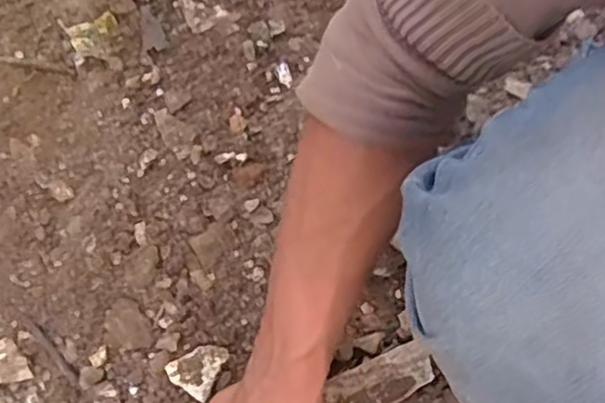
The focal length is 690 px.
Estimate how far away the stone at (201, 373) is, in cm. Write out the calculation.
Edge pixels: (223, 347), (196, 401)
True size ≈ 5.4 cm
Apparent size = √((223 - 196)² + (401 - 347)²) = 60 px
Depth = focal length × true size / apparent size = 690 × 5.4 / 60 = 62.1 cm
